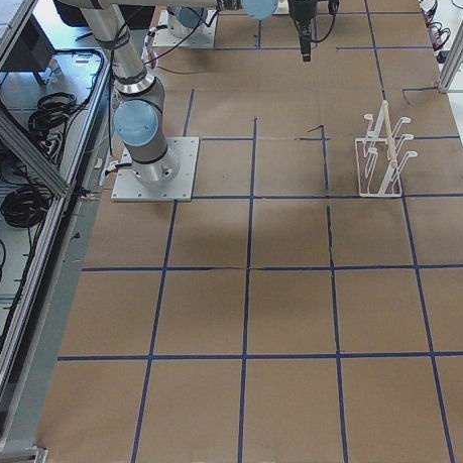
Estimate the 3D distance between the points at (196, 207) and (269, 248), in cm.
27.4
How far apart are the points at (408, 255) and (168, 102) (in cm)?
100.5
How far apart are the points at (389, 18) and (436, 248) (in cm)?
109.9
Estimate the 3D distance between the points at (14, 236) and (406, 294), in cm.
188.2
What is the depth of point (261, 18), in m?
0.778
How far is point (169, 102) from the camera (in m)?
1.388
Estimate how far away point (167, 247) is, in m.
1.097
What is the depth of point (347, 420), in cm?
87.1
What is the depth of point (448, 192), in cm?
118.0
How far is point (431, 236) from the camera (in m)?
1.106
